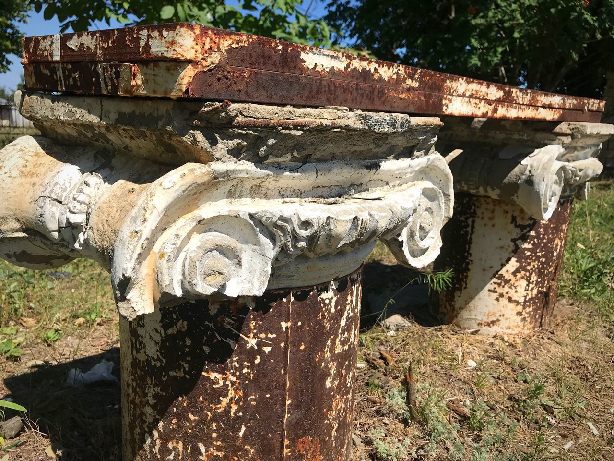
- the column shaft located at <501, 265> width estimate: 0.31 m
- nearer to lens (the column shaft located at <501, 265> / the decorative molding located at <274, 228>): the decorative molding
